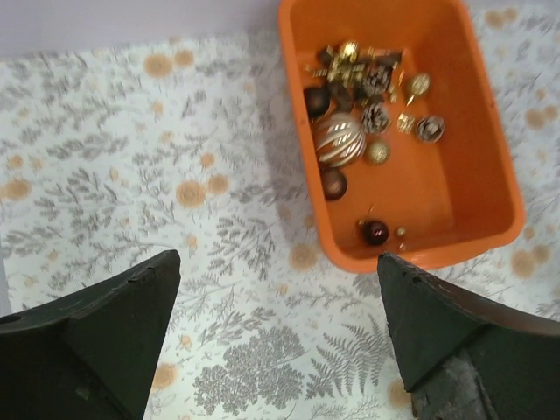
In camera coordinates, the point at (363, 286) has a depth of 0.50 m.
In camera coordinates, the point at (234, 109) has a depth of 0.51 m.
In camera coordinates, the point at (476, 80) has a depth of 0.47 m.
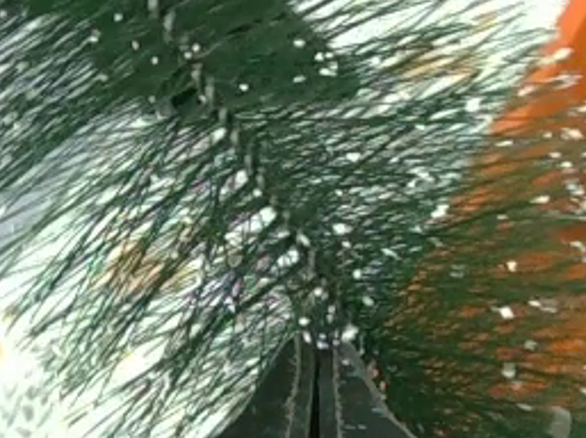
In camera coordinates, the point at (479, 142) has a depth of 0.16 m.
In camera coordinates, the point at (270, 299) has a depth of 0.15 m.
In camera coordinates, the point at (368, 96) has a depth of 0.15 m.
